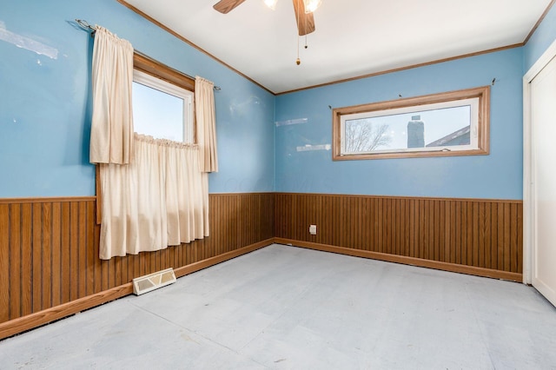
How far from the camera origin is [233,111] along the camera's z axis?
3400 millimetres

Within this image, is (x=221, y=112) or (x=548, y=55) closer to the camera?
(x=548, y=55)

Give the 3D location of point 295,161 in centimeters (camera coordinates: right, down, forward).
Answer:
(30, -40, 407)

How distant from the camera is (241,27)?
2461 millimetres

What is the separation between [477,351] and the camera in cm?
148

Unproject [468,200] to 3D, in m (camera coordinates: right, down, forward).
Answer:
(2.23, 0.18, 2.84)

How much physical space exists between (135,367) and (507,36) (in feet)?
13.7

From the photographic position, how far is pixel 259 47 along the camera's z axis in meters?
2.84

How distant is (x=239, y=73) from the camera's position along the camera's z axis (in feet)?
11.4

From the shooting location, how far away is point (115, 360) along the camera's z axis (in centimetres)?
138

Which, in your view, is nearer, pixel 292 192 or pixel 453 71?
pixel 453 71

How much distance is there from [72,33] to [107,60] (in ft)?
0.86

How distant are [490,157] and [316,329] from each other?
271 centimetres

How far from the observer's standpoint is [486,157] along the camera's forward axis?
276 centimetres

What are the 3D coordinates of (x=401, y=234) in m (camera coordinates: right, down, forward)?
(1.63, 0.65, 3.21)

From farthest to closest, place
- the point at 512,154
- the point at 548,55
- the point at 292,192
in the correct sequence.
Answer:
the point at 292,192 → the point at 512,154 → the point at 548,55

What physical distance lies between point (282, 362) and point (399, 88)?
3.35 metres

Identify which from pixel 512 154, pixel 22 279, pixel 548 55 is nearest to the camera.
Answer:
pixel 22 279

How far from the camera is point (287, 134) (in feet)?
13.6

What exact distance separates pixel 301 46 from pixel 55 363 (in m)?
3.29

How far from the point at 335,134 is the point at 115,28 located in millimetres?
2854

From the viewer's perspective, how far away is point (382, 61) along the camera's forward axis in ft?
10.1

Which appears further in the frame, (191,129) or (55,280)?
(191,129)
